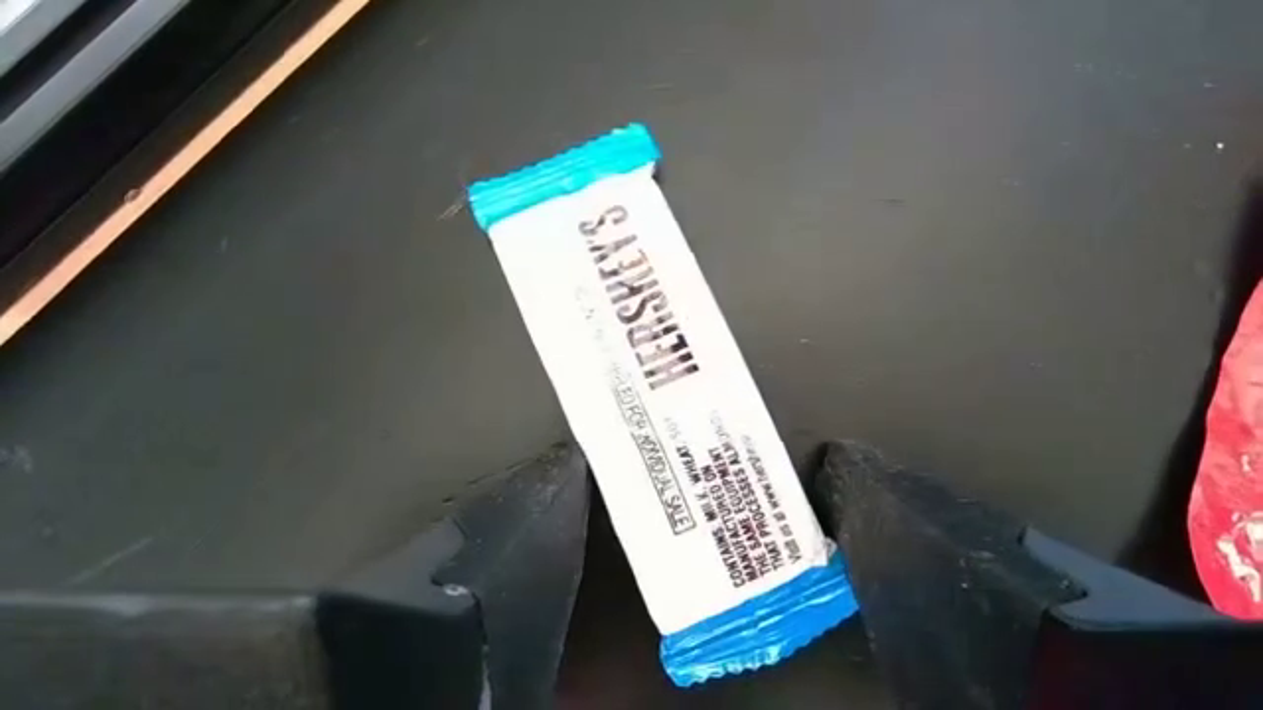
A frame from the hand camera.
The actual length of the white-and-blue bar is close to 83 mm.
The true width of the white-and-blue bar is 28 mm.
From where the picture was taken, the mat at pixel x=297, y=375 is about 101 mm away.
